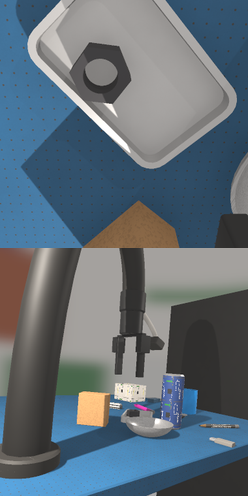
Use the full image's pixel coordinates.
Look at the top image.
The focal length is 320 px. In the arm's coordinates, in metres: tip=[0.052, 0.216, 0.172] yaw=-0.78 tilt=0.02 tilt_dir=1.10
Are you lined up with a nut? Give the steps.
Nut: at (94, 89)
Going straight down, the gripper lands at: (107, 116)
Offset right in the picture ≈ -0.008 m
Offset up in the picture ≈ 0.022 m
Picture right, in the arm's axes = (cos(yaw), sin(yaw)) = (cos(-0.78), sin(-0.78)) = (0.711, -0.703)
Picture up, in the arm's axes = (-sin(yaw), cos(yaw)) = (0.703, 0.711)
Move = offset right × picture right + offset up × picture up = -0.008 × (0.711, -0.703) + 0.022 × (0.703, 0.711) = (0.010, 0.021) m
Goal = tip + move = (0.052, 0.216) + (0.010, 0.021) = (0.062, 0.237) m
Length of the move = √(0.010² + 0.021²) = 0.023 m
Lined up (within 0.02 m)? 0.023 ≥ 0.02, so no
